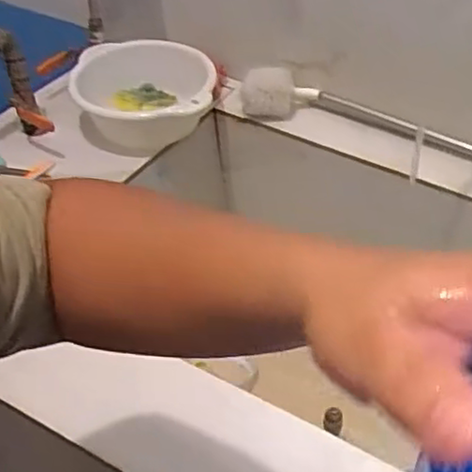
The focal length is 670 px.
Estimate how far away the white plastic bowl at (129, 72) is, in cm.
97.3
